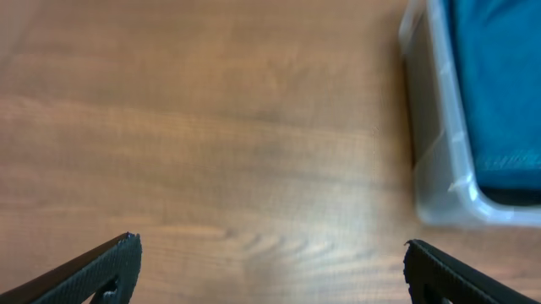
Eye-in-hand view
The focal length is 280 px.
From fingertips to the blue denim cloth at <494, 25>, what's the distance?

Approximately 400 mm.

